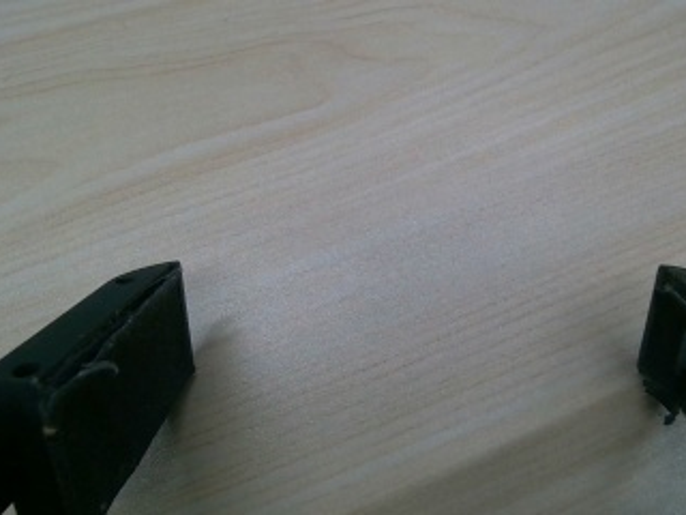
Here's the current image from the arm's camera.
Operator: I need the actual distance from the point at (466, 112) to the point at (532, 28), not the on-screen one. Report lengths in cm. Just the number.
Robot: 4
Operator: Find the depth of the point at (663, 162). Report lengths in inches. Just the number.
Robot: 5
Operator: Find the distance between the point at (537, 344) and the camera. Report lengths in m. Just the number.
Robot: 0.10
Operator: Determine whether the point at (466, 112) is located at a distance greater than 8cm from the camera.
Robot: Yep.
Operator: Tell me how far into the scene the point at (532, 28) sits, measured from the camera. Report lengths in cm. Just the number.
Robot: 14
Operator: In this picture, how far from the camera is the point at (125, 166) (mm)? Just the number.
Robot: 126
